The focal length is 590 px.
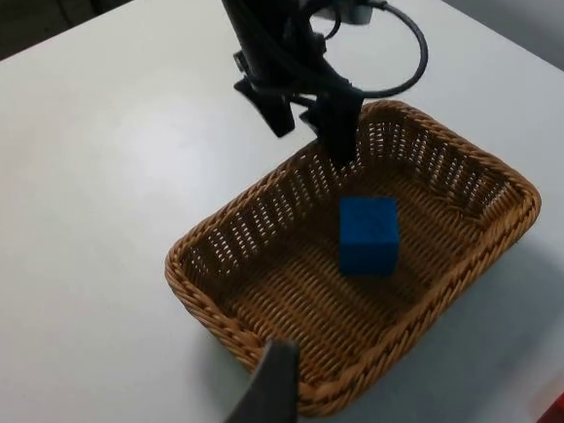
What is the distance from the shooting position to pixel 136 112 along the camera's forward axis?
2.308 ft

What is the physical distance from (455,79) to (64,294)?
50.0 cm

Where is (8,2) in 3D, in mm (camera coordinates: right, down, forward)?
(-958, -733, 2126)

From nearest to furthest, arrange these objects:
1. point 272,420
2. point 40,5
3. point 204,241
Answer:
1. point 272,420
2. point 204,241
3. point 40,5

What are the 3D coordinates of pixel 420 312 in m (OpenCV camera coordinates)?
(0.106, 0.077, 0.450)

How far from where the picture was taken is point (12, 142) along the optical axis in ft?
2.23

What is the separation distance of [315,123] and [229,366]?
224 mm

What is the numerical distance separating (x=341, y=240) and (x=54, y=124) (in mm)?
389

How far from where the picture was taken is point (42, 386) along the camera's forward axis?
0.50 metres

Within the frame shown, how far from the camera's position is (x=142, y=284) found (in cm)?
55.7

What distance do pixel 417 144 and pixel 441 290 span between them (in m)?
0.19

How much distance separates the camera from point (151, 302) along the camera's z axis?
544 millimetres

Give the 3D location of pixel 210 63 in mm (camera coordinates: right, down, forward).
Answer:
(-90, -186, 754)

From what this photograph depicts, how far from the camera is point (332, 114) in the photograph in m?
0.51

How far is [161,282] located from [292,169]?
0.531 feet

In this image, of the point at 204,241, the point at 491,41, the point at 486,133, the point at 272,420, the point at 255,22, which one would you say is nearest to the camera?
the point at 272,420

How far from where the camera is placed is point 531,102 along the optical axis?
2.257 feet

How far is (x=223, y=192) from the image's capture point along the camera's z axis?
0.62m

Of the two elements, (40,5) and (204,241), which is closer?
(204,241)

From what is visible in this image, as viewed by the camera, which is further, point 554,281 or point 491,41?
point 491,41

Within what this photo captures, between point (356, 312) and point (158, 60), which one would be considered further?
point (158, 60)

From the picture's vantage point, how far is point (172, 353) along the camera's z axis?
512 millimetres

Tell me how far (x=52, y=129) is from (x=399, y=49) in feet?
1.42
